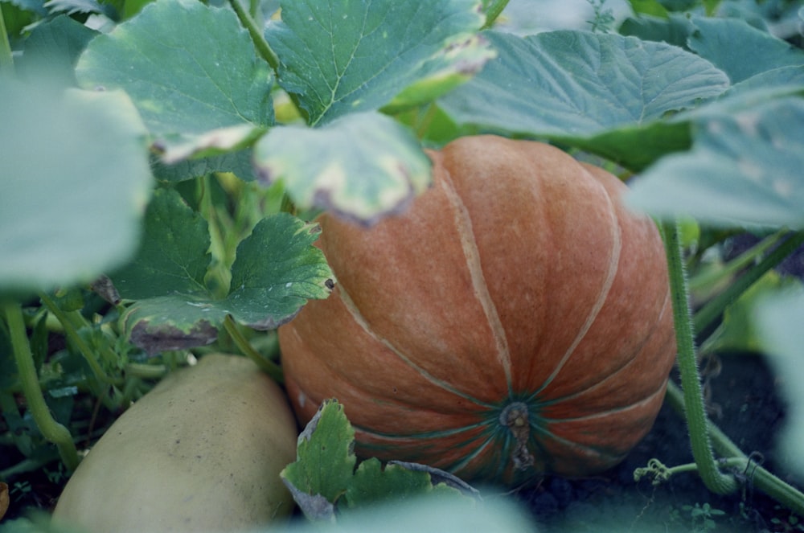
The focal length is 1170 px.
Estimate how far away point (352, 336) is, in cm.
92.5
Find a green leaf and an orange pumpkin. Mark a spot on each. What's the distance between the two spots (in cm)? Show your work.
Green leaf: at (586, 93), depth ≈ 88.3 cm
Orange pumpkin: at (494, 319), depth ≈ 91.2 cm
Difference in the image plane ≈ 18.4 cm
Depth difference = 91.2 − 88.3 = 2.9 cm
Straight-line distance = √(difference in the image plane² + depth difference²) = √(18.4² + 2.9²) = 18.6 cm
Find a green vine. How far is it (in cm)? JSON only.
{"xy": [691, 369], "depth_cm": 89.4}
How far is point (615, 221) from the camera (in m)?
0.945
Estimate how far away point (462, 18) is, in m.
0.828
